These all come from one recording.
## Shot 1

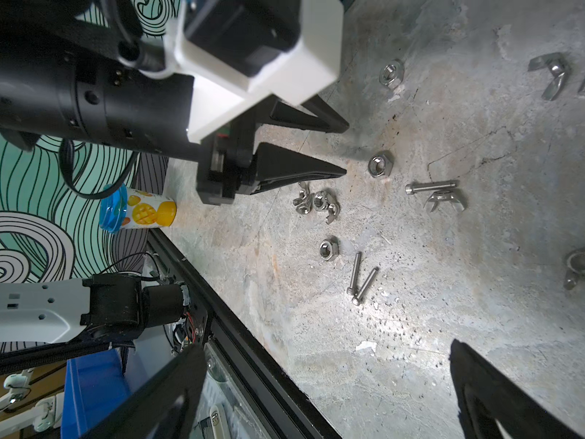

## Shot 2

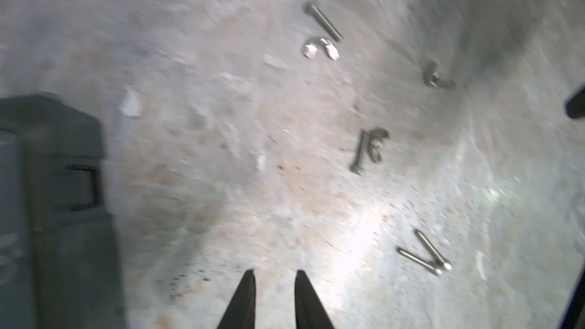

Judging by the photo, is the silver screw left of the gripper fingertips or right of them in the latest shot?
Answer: right
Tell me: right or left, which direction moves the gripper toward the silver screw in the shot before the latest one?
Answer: right
